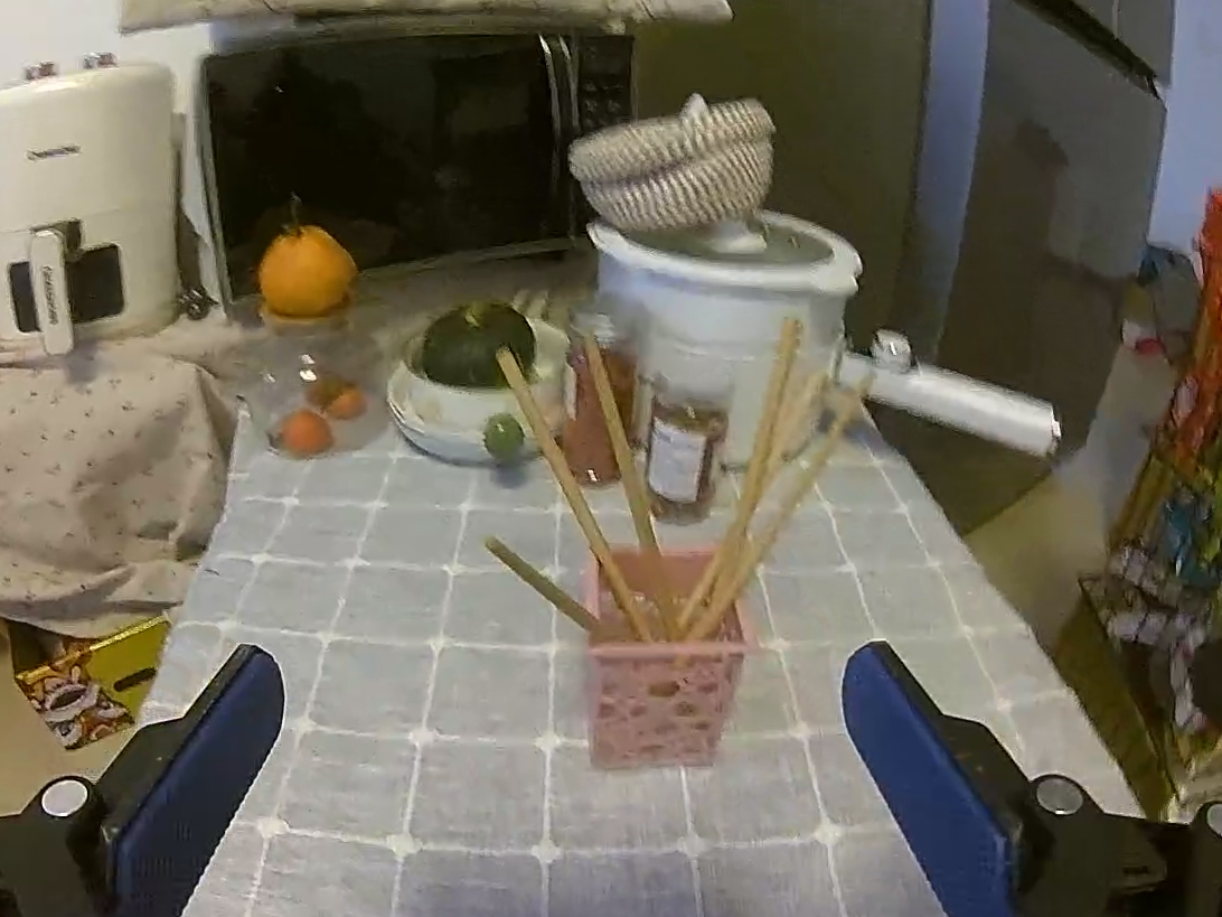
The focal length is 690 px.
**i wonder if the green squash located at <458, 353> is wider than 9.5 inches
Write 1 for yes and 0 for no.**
0

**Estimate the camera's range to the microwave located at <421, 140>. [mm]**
602 millimetres

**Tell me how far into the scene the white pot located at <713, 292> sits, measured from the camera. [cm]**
49.1 centimetres

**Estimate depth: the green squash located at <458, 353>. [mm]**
572 millimetres

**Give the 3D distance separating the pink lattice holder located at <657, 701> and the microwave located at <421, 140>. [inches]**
21.4 inches

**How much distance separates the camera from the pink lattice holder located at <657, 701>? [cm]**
31.9 centimetres

